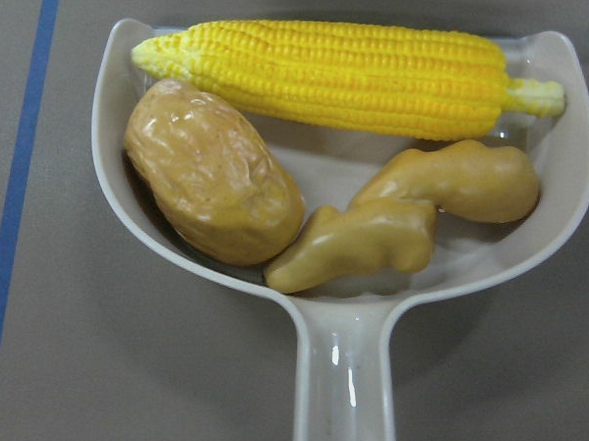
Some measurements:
Along the viewing direction, how far away is the surface at 321,134?
[A] 24.7 centimeters
[B] 44.8 centimeters
[C] 81.3 centimeters
A
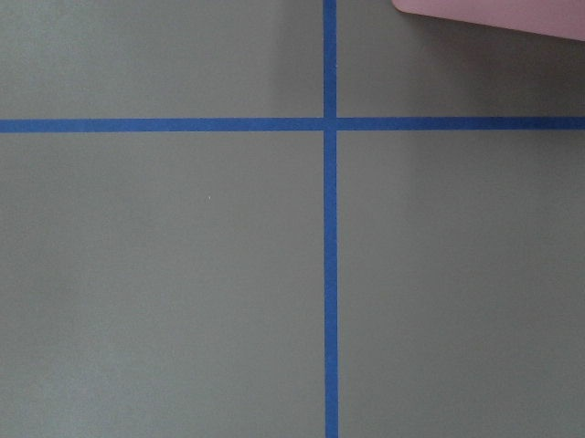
Along the viewing direction, how far away is the surface at 499,276?
[A] 32.4 centimeters
[B] 15.4 centimeters
A
